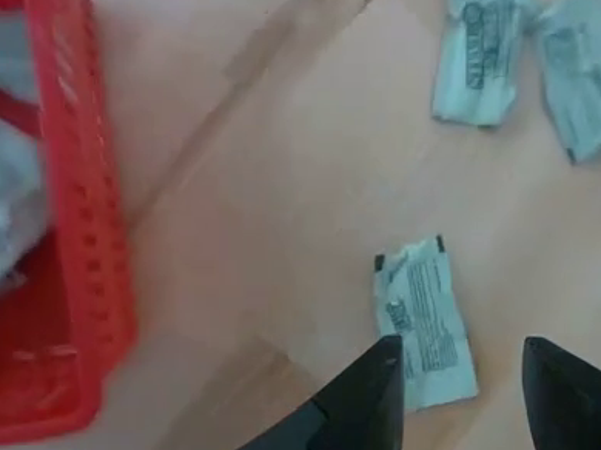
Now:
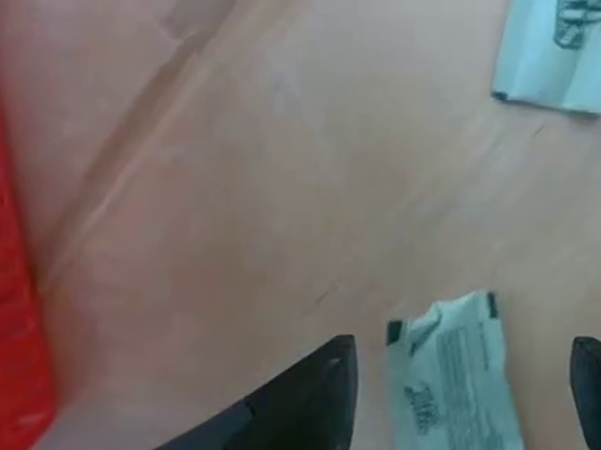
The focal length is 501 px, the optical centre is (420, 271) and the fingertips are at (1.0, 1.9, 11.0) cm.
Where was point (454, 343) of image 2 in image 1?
[418, 272]
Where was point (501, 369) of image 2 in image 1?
[449, 289]
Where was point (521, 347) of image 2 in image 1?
[461, 273]
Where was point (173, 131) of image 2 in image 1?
[230, 137]
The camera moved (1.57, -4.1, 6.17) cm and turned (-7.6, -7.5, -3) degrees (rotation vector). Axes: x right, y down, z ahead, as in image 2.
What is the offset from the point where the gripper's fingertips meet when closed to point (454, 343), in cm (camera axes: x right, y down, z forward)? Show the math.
Match in image 1: (418, 272)
Lens distortion: small
Without the rotation = (418, 272) rotated by (7.6, 7.5, 3) degrees = (486, 206)
Disparity in y = 206 − 343 = -137 px
Pixels from centre = 206 − 271 = -65 px
Depth = (focal length × move down − pixels from centre × move ahead) / disparity = (501 × (-4.1) − (-65) × 6.17) / (-137) = (-2054.1 − (-401.05)) / (-137) = -1653.05 / (-137) = 12.1 cm
Right of the camera = (x − centre x) × depth / focal length = (454 − 420) × 12.1 / 501 = 0.8 cm
Down from the camera = (y − centre y) × depth / focal length = (343 − 271) × 12.1 / 501 = 1.7 cm
From the fingertips = (right, down, depth) − fingertips = (0.8, 1.7, 12.1) − (1.0, 1.9, 11.0) = (-0.2, -0.2, 1.1) cm
Would the fingertips close on that exact spot? maybe
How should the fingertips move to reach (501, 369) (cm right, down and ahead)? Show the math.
Match in image 1: (449, 289)
Lens distortion: small
Without the rotation = (449, 289) rotated by (7.6, 7.5, 3) degrees = (517, 225)
Disparity in y = 225 − 369 = -144 px
Pixels from centre = 225 − 271 = -46 px
Depth = (focal length × move down − pixels from centre × move ahead) / disparity = (501 × (-4.1) − (-46) × 6.17) / (-144) = (-2054.1 − (-283.82)) / (-144) = -1770.28 / (-144) = 12.3 cm
Right of the camera = (x − centre x) × depth / focal length = (501 − 420) × 12.3 / 501 = 2.0 cm
Down from the camera = (y − centre y) × depth / focal length = (369 − 271) × 12.3 / 501 = 2.4 cm
From the fingertips = (right, down, depth) − fingertips = (2.0, 2.4, 12.3) − (1.0, 1.9, 11.0) = (1.0, 0.5, 1.3) cm
Would the fingertips close on that exact spot? maybe
